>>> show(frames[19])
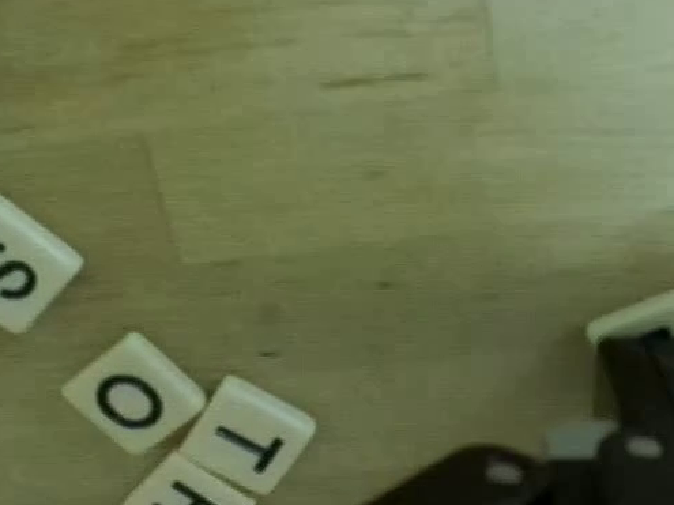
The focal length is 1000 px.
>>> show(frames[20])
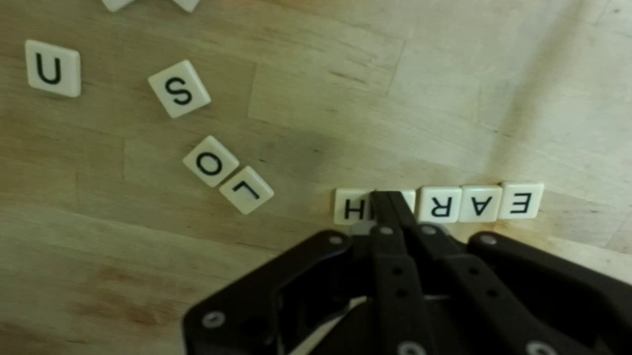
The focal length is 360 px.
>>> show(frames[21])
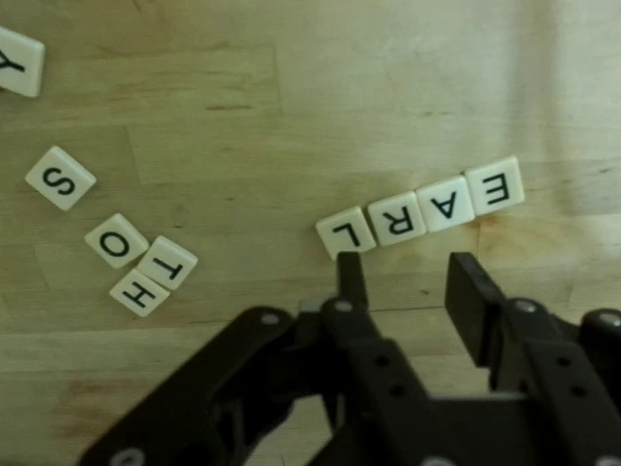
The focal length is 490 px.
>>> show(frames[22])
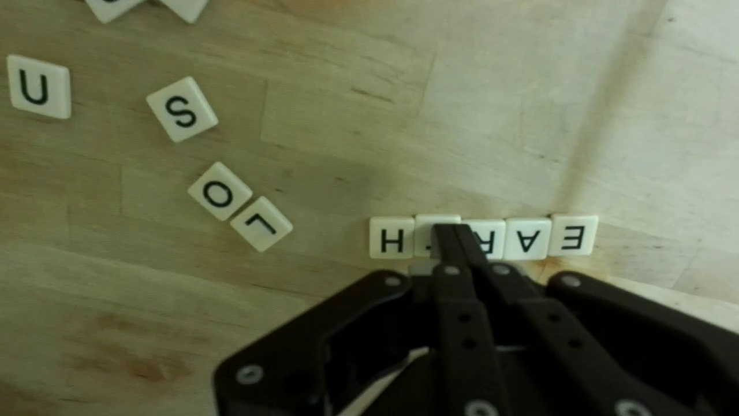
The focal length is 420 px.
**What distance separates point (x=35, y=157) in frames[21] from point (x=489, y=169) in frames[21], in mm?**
Just about 167 mm.

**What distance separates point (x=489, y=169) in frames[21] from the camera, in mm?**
Depth: 178 mm.

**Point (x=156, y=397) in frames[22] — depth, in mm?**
The camera is 223 mm from point (x=156, y=397) in frames[22].

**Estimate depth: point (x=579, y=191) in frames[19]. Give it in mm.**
The camera is 158 mm from point (x=579, y=191) in frames[19].

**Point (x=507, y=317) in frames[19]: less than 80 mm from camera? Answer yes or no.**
no

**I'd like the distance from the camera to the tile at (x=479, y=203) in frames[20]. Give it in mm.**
Around 171 mm.

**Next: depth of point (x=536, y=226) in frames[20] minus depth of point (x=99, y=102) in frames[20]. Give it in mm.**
by 27 mm

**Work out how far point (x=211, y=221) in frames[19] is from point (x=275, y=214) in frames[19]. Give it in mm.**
roughly 11 mm

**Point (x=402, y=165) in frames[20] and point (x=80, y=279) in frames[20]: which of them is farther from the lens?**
Point (x=80, y=279) in frames[20] is the more distant one.

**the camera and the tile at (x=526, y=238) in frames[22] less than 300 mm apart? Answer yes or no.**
yes

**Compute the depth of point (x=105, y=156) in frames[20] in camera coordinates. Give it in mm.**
Approximately 166 mm.

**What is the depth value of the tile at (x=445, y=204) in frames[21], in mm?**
185 mm, roughly.

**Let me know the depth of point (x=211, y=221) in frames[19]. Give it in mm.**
Around 168 mm.

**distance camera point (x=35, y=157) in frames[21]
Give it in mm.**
Estimated at 183 mm.

